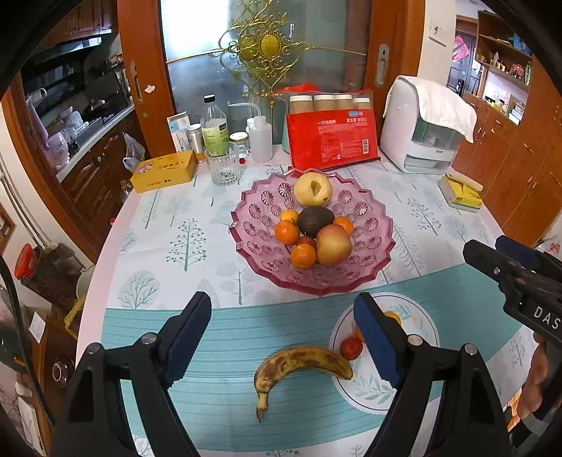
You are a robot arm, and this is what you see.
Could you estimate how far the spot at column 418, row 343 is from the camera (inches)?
2.6
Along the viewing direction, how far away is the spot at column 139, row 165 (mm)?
530
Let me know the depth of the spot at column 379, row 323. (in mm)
84
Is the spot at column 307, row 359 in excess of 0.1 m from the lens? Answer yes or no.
yes
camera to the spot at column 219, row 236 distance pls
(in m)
0.415
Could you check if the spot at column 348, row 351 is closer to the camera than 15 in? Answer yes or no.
yes
